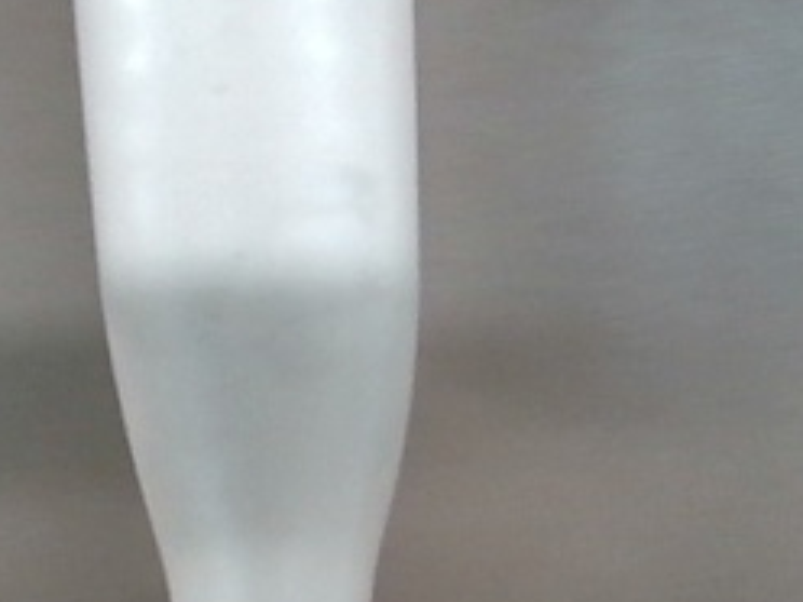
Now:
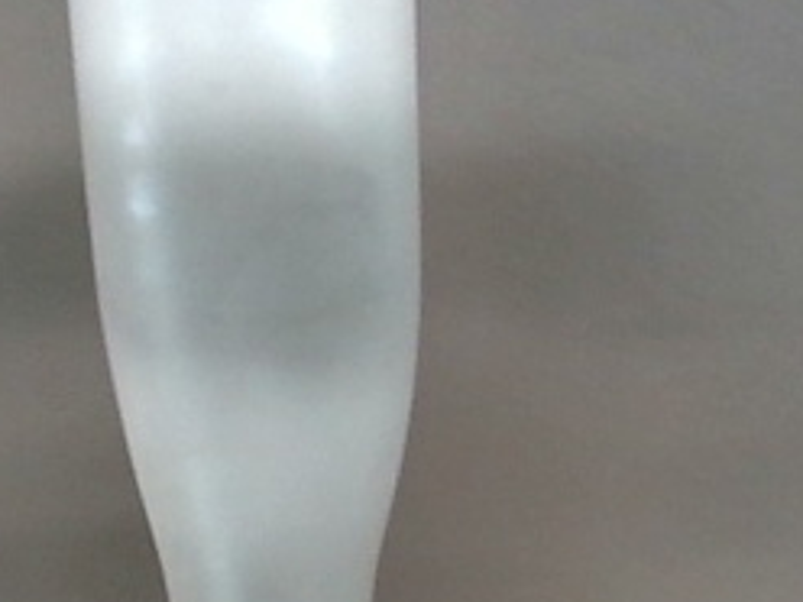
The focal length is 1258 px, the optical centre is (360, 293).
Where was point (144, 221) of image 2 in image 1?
moved
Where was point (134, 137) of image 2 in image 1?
moved
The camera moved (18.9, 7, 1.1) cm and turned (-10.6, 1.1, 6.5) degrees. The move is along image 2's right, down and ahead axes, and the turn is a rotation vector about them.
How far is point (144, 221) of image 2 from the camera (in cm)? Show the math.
In image 1: it moved, so can't triangulate
Depth by eye ≈ 14.6 cm
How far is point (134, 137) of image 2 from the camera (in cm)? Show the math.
In image 1: it moved, so can't triangulate
Depth by eye ≈ 14.5 cm
